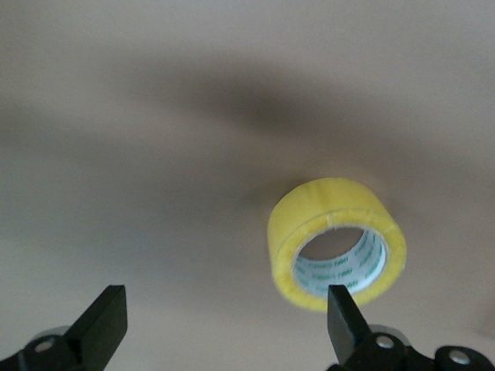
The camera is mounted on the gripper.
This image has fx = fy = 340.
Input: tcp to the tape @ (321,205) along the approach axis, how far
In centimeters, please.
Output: 10.0 cm or so.
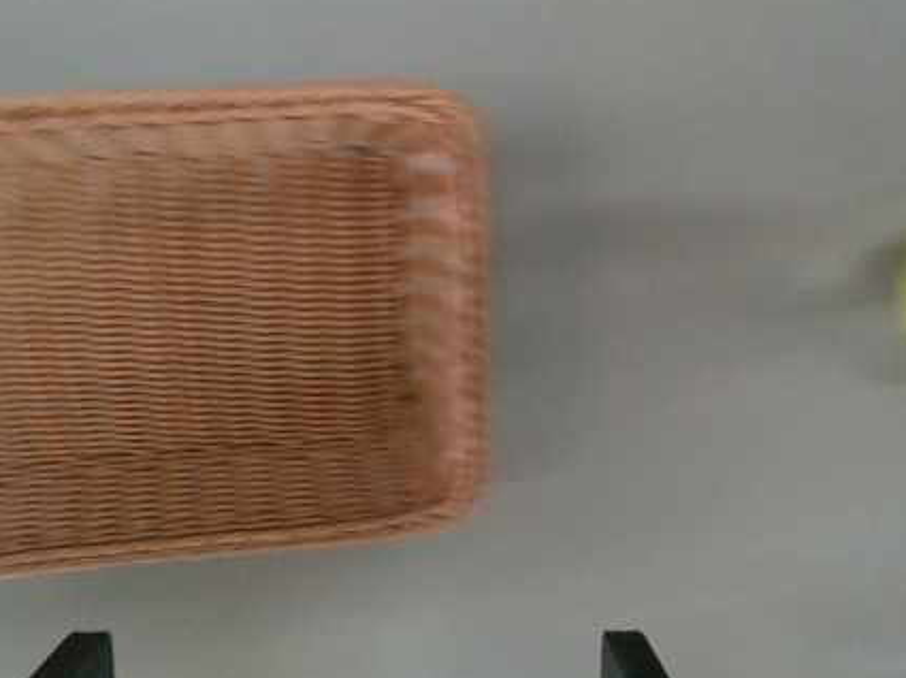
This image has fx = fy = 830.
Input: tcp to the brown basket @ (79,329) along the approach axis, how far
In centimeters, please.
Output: 29.1 cm or so.
